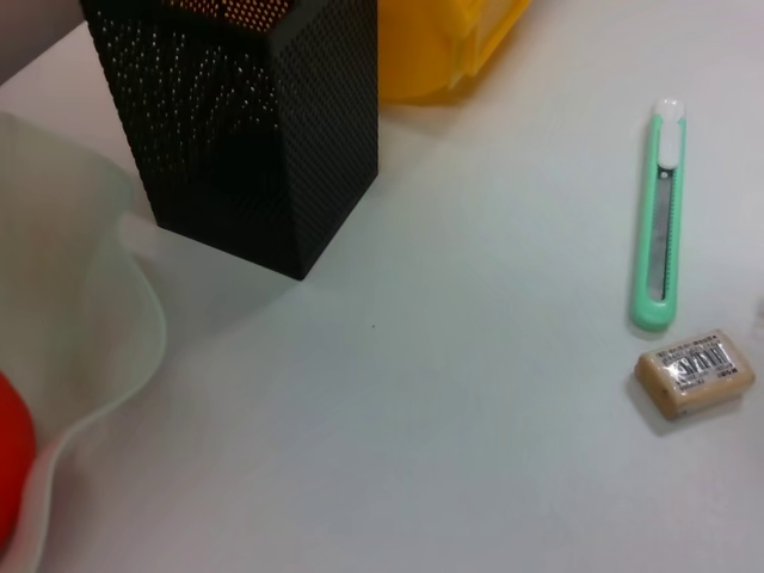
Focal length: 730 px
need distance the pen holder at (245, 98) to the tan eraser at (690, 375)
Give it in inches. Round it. 7in
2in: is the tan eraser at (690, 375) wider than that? No
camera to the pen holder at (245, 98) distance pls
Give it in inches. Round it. 9in
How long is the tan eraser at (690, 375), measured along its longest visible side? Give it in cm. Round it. 3cm
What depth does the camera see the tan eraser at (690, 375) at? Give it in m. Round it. 0.24m
